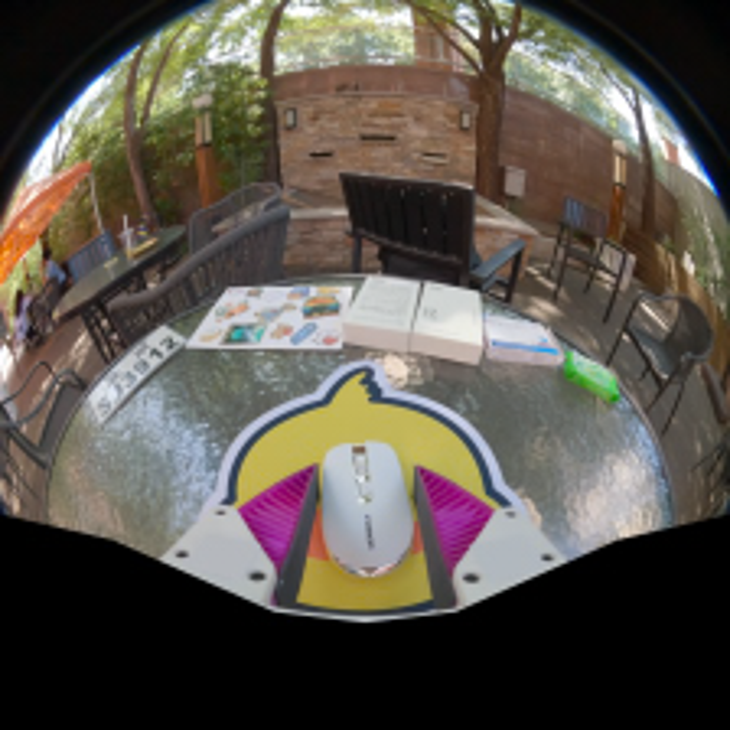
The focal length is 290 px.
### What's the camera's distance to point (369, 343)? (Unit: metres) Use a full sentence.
The range from the camera to point (369, 343) is 0.310 metres.

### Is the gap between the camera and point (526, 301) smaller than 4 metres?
Yes

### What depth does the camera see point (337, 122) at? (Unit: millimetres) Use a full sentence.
From the viewpoint of this photo, point (337, 122) is 2577 millimetres away.

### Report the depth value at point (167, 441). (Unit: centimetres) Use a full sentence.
Relative to the camera, point (167, 441) sits at a depth of 21.5 centimetres.

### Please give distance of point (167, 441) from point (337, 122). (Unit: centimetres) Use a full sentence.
The direct distance between point (167, 441) and point (337, 122) works out to 391.8 centimetres.

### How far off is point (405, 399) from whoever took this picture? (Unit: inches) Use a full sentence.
The range from the camera to point (405, 399) is 10.0 inches.

